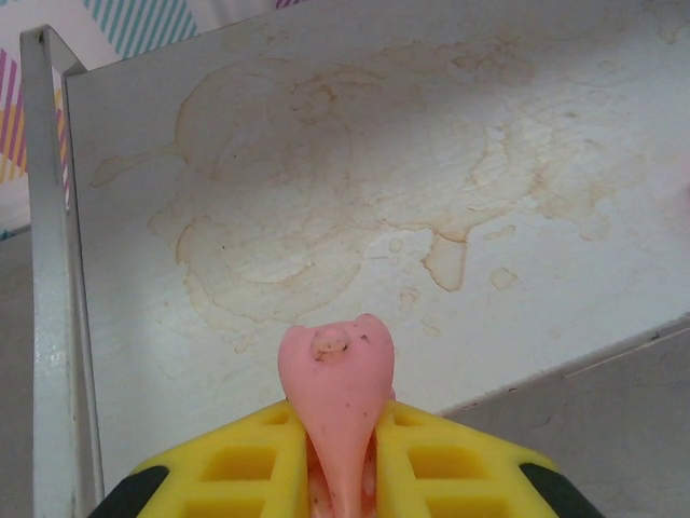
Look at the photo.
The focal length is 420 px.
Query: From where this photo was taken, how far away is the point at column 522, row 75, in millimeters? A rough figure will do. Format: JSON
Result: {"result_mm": 175}
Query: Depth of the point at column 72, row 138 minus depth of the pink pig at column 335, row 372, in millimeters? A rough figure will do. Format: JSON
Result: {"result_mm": 103}
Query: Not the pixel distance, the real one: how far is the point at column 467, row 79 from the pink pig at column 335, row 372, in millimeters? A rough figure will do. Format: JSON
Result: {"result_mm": 148}
